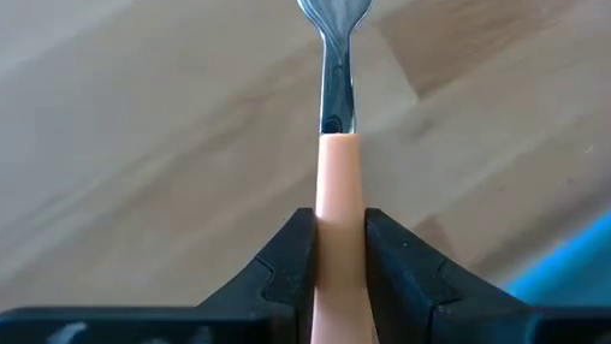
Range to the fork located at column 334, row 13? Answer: 98 mm
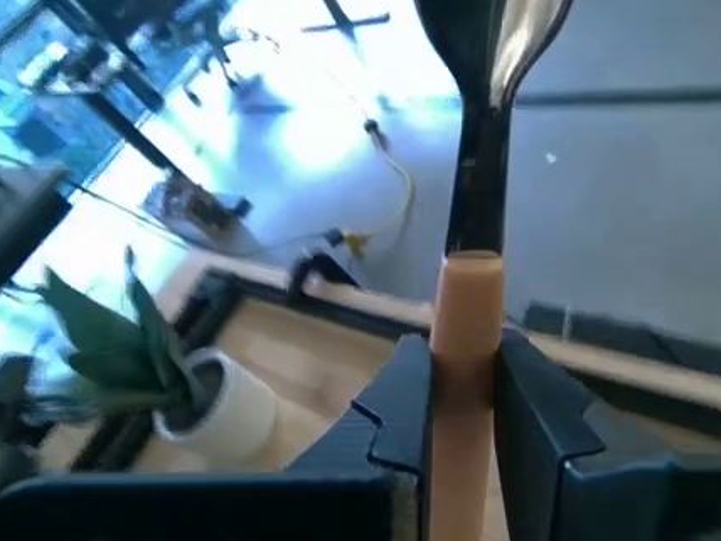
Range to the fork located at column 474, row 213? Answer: 91 mm
